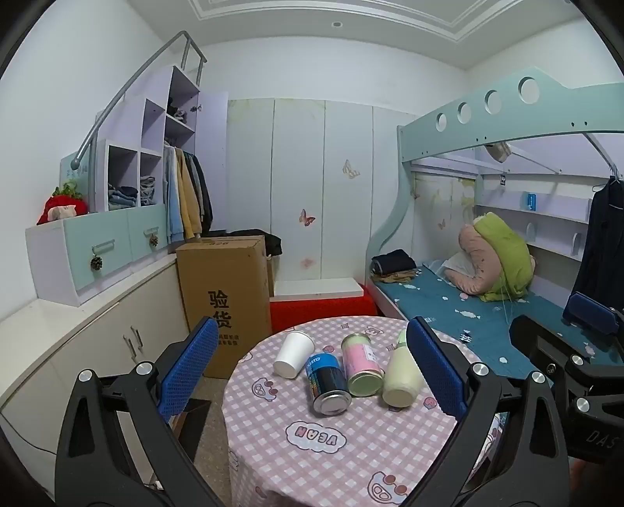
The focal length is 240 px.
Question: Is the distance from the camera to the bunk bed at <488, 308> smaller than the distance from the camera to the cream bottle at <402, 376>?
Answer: no

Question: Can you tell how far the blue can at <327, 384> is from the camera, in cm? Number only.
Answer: 34.4

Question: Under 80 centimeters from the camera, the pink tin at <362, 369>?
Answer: yes

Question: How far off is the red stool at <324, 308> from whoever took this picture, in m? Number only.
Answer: 1.564

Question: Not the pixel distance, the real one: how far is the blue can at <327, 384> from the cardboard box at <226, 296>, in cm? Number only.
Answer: 92.2

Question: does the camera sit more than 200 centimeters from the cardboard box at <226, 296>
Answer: no

